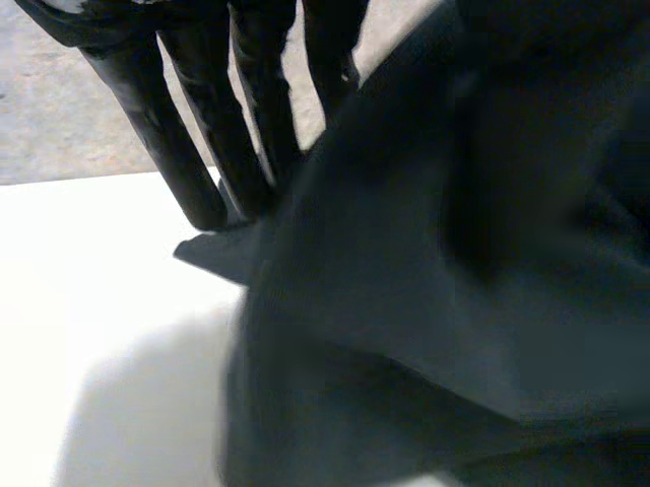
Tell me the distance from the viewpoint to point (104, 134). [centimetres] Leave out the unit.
49.8
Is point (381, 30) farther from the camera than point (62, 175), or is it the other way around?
point (381, 30)
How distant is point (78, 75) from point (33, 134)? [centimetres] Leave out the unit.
8.8
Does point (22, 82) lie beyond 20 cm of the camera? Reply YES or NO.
YES.
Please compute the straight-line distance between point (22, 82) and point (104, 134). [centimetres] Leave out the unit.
9.2
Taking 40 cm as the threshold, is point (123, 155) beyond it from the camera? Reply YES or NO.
YES.
